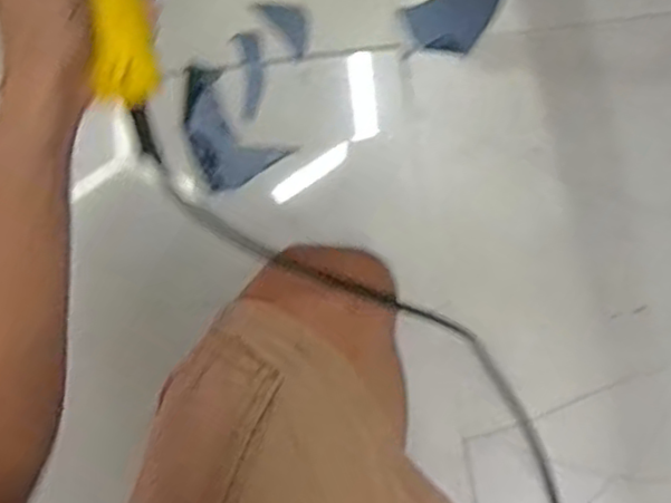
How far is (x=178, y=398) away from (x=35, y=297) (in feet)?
0.440

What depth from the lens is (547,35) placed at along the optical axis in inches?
32.33

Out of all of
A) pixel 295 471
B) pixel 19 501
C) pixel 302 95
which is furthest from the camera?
pixel 302 95

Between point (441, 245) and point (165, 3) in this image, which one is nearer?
point (441, 245)

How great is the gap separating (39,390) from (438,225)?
0.480m

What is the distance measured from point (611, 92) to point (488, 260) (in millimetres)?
225

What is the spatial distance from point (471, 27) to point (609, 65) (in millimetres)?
158

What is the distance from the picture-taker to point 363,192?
79.3 centimetres

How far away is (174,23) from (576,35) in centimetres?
45.9

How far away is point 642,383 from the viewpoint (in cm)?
74.1

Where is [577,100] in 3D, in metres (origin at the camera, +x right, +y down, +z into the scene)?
(0.259, -0.162, 0.791)

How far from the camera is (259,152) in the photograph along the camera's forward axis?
2.670 feet

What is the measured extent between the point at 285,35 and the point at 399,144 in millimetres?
184

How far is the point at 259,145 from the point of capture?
0.816m

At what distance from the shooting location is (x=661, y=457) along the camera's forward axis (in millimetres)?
746

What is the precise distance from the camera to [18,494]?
400mm

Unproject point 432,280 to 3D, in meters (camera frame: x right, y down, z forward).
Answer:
(0.099, 0.028, 0.774)

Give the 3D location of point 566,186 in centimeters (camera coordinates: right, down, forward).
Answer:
(24.0, -6.8, 77.8)

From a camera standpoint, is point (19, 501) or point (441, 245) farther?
point (441, 245)

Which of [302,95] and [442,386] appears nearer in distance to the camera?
[442,386]

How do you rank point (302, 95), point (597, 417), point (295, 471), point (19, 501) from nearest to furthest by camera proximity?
point (19, 501) < point (295, 471) < point (597, 417) < point (302, 95)

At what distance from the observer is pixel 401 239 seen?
0.781m

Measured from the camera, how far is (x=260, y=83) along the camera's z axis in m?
0.836
